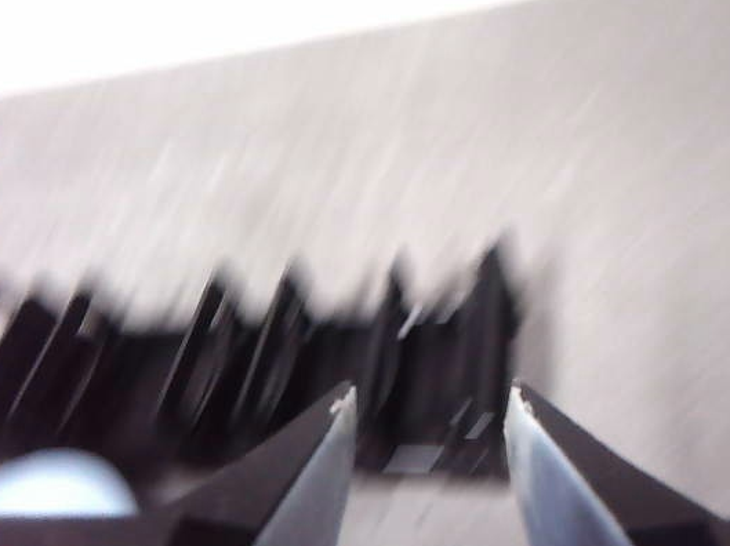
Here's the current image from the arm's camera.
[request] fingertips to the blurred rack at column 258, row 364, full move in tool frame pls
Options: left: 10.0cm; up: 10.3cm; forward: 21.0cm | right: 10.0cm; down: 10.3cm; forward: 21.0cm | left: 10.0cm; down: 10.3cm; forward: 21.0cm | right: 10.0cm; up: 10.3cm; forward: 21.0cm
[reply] left: 10.0cm; down: 10.3cm; forward: 21.0cm
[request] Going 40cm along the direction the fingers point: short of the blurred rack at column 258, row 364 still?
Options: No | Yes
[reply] No
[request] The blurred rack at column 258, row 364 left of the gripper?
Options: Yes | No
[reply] Yes
